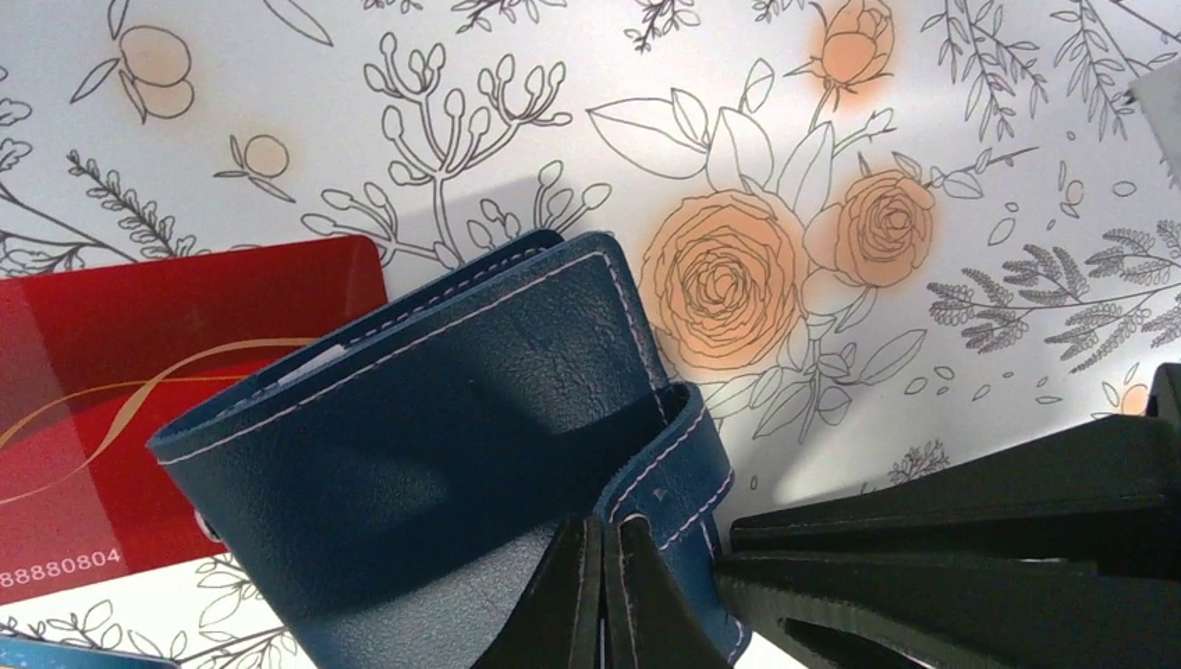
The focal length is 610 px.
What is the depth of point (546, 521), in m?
0.105
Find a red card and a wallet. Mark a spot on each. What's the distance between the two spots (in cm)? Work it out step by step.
Red card: pixel (128, 337), depth: about 9.9 cm
Wallet: pixel (387, 470), depth: about 9.3 cm
Difference in the image plane: about 5.0 cm
Depth difference = 9.9 - 9.3 = 0.6 cm
Total distance = sqrt(difference in the image plane^2 + depth difference^2) = sqrt(5.0^2 + 0.6^2) = 5.0 cm
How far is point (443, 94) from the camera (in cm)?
10.5
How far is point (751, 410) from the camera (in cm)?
13.5
